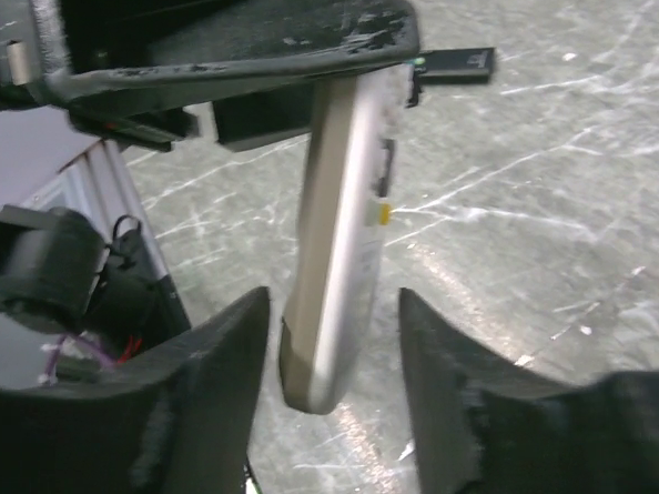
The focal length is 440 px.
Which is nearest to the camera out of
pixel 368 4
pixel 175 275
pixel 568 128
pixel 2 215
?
pixel 368 4

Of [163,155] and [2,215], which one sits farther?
[163,155]

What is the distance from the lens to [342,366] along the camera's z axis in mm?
119

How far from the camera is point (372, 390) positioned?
32.5 centimetres

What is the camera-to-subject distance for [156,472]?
66 millimetres

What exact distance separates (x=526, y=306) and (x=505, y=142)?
0.495 ft

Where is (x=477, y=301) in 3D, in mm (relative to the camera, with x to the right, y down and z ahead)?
(112, 41, 324)

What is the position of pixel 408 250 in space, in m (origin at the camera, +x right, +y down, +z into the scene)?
(0.067, 0.003, 0.365)

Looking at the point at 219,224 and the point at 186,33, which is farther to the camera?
the point at 219,224

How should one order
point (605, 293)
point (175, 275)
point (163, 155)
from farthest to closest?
point (163, 155) > point (175, 275) > point (605, 293)

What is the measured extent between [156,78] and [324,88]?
0.039 metres

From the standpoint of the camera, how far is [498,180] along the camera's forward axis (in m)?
0.362

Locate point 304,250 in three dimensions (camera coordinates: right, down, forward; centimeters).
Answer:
(-0.6, 0.1, 11.5)

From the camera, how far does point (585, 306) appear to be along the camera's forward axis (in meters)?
0.294

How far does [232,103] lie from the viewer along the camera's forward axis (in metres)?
0.167

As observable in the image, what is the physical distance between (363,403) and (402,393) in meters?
0.030

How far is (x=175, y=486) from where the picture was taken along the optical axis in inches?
2.89

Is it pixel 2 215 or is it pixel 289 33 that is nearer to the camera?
pixel 289 33

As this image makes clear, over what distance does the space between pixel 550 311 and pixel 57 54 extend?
311mm

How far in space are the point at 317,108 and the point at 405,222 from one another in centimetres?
27.4

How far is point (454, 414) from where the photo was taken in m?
0.066

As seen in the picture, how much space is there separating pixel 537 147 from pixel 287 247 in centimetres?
23.8

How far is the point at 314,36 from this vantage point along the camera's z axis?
3.94 inches
